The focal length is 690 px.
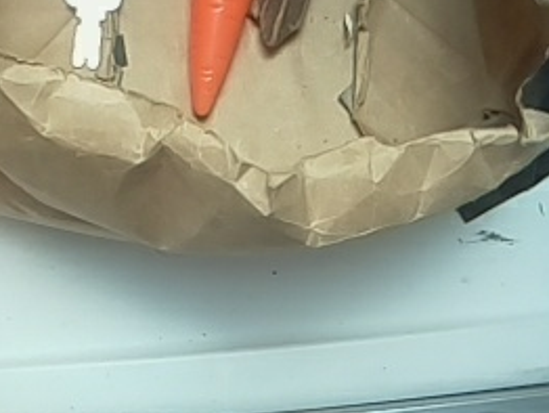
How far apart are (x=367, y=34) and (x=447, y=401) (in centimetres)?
16.3

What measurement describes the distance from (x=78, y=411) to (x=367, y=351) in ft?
0.42

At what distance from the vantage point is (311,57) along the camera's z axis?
307 mm

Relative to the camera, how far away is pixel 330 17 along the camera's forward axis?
31.0 cm

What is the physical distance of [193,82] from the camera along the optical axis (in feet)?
0.96

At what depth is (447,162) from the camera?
0.682 ft

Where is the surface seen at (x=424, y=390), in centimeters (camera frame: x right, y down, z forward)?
(6.6, 8.0, 31.1)

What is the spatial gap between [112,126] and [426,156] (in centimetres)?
9.0

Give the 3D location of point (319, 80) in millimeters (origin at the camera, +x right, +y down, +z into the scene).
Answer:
(20, -54, 306)

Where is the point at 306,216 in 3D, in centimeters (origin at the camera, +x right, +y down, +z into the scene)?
(0.9, 0.3, 19.8)

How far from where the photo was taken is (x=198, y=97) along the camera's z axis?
291 mm

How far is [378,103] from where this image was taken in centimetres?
30.7

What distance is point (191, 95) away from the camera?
11.51 inches

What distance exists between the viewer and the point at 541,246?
331 mm

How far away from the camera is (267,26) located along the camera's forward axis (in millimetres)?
301
